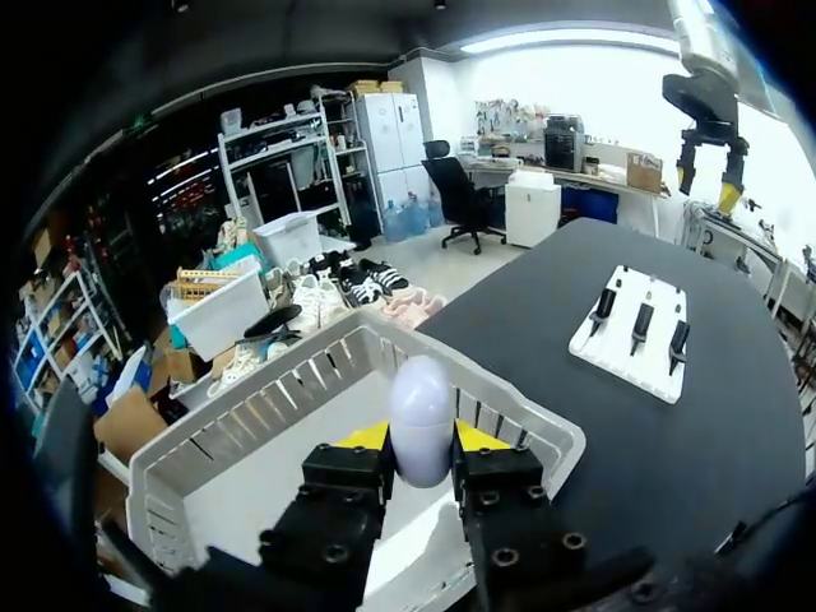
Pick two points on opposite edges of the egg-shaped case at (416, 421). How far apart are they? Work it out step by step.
Actual size ≈ 2.2 cm
Edges: (389, 421), (453, 421)
Apparent size = 453 - 389 = 64 px
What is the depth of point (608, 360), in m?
0.258
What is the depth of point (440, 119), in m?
2.932
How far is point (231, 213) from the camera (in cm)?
221.7
